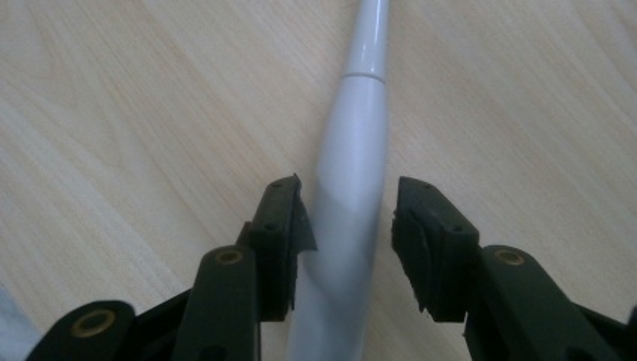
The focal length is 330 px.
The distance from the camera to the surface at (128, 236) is 5.1 in.
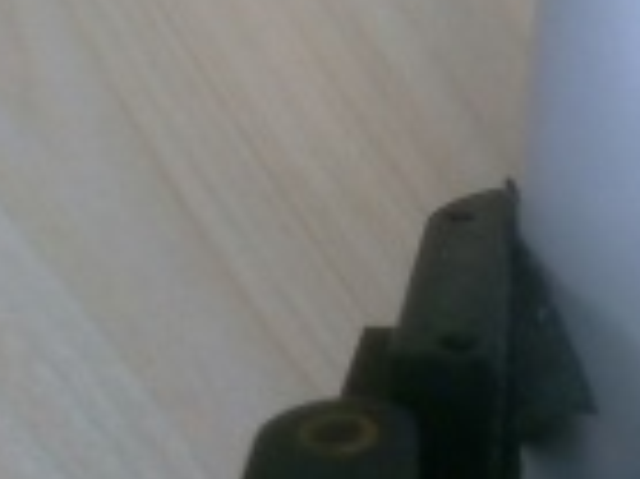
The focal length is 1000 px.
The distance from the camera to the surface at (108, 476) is 6.3 in.
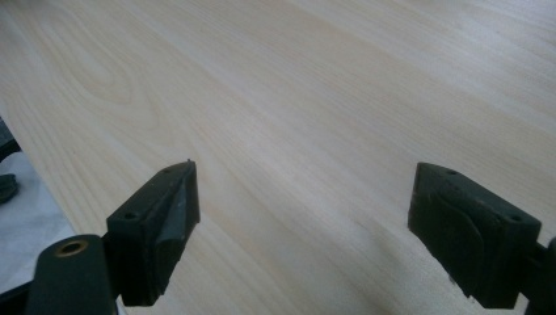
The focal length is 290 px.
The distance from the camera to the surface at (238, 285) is 4.8 in.
